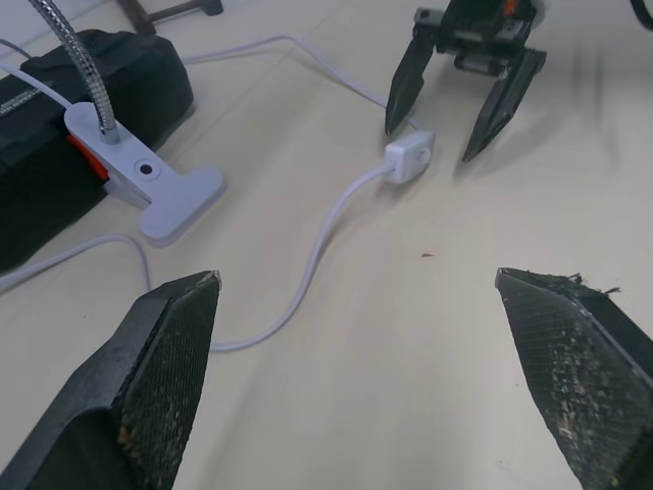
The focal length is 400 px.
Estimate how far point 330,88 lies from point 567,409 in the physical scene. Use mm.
364

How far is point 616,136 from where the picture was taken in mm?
287

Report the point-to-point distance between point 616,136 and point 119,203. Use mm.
380

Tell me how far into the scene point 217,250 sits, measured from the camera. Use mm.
272

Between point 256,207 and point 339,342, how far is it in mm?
127

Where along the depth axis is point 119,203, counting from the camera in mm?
320

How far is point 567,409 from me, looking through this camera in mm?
73

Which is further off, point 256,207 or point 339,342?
point 256,207

